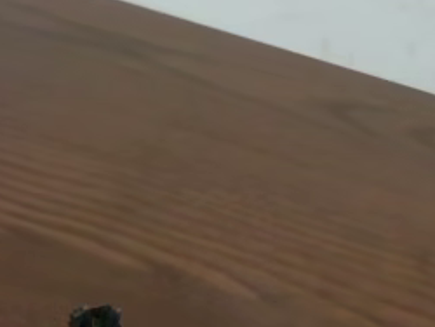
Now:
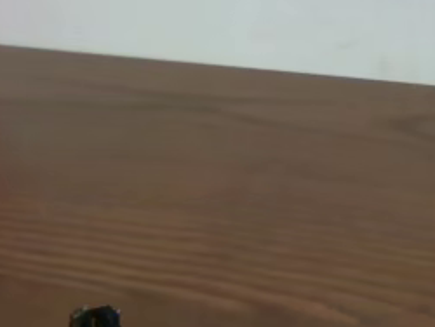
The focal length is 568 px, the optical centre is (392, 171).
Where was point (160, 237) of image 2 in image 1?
[60, 178]
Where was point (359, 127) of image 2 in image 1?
[291, 103]
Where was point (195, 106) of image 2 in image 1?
[121, 49]
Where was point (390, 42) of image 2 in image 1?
[337, 25]
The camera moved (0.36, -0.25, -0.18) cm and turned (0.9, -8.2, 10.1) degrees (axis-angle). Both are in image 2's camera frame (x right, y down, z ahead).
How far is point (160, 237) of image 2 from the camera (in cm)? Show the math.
Same point in image 1: (60, 178)
Lens distortion: small
Without the rotation = (60, 178) rotated by (-0.9, 8.2, -10.1) degrees = (167, 234)
Shift in x = 167 − 160 = 7 px, too small to triangulate
Depth by eye ≈ 37.1 cm
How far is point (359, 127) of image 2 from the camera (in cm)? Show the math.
Same point in image 1: (291, 103)
Lens distortion: small
Without the rotation = (291, 103) rotated by (-0.9, 8.2, -10.1) degrees = (364, 124)
Shift in x = 364 − 359 = 5 px, too small to triangulate
Depth by eye ≈ 52.1 cm
